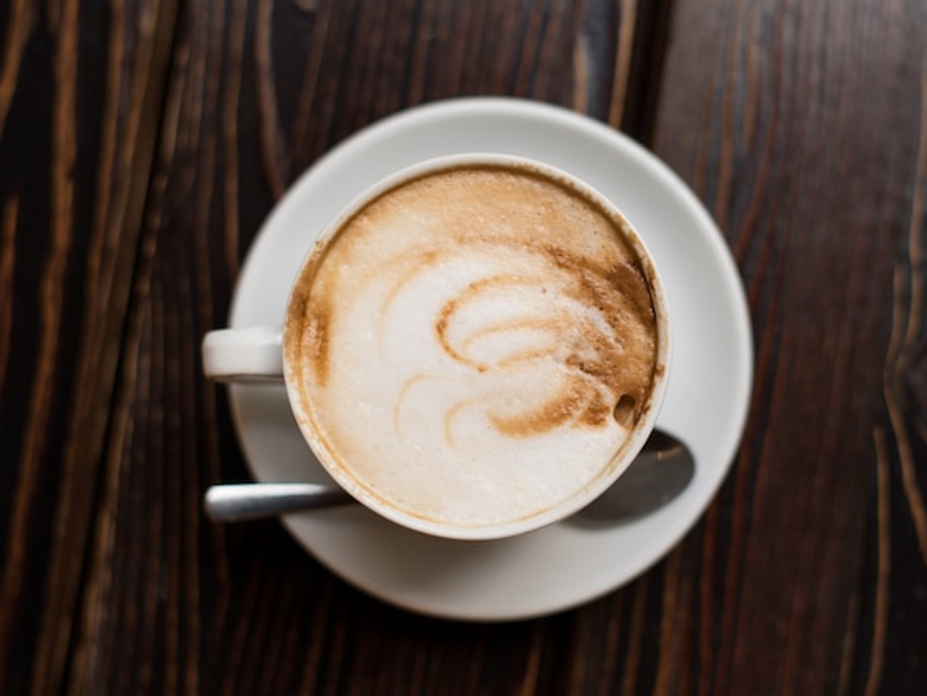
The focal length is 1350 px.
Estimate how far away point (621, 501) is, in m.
0.394
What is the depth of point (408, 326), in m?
0.360
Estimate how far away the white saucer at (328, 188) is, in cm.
39.6
